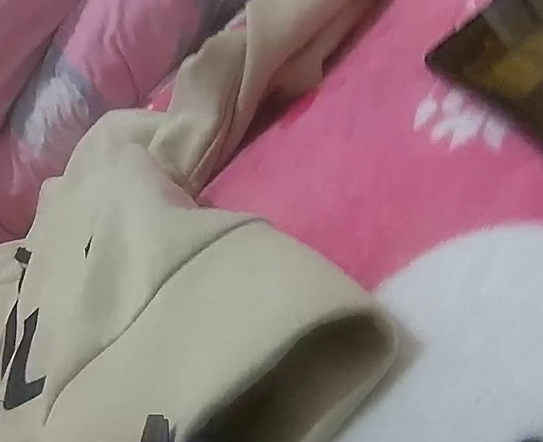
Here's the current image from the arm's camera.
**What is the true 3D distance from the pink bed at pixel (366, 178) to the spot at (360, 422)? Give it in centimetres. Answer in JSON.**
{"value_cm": 10.8}

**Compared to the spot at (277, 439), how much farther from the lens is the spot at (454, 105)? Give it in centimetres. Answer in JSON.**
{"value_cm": 8.2}

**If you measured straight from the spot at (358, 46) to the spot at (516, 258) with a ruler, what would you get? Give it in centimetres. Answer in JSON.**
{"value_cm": 22.6}

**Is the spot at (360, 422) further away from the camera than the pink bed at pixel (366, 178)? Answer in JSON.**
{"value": false}

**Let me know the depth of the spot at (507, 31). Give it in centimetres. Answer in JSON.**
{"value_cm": 19.8}

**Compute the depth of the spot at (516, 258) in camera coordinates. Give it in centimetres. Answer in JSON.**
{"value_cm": 13.3}

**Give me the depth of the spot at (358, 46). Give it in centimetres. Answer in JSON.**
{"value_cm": 32.5}

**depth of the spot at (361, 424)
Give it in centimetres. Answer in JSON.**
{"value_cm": 13.1}

